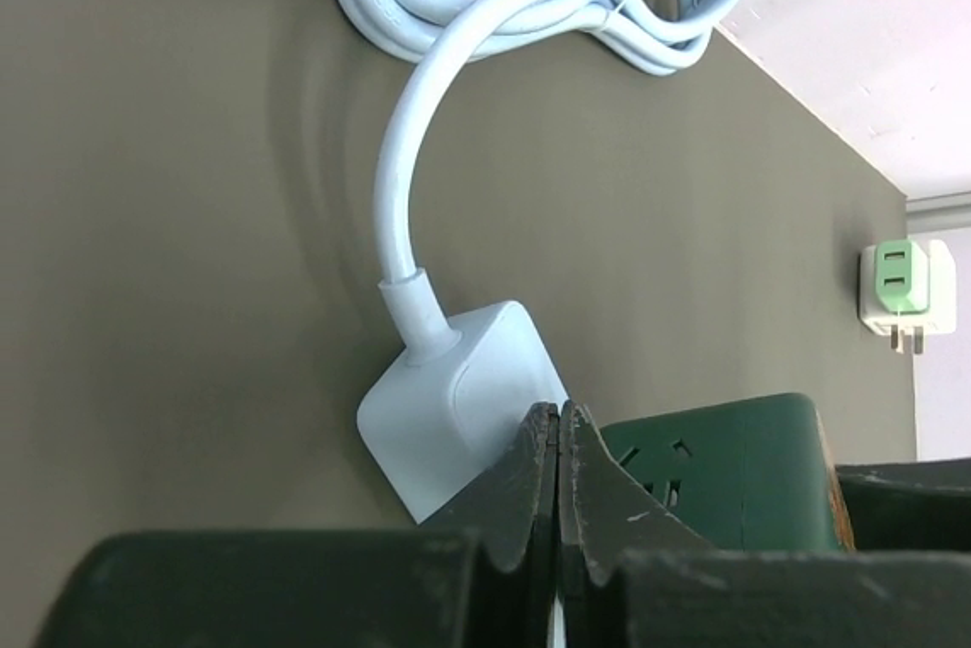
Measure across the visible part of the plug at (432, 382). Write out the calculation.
Actual size ≈ 4.5 cm
Edges: (358, 431), (529, 319)
Size in the image = sqrt((529 - 358)^2 + (431 - 319)^2) = 204 px
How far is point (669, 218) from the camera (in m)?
0.27
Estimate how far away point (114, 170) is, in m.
0.12
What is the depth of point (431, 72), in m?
0.13
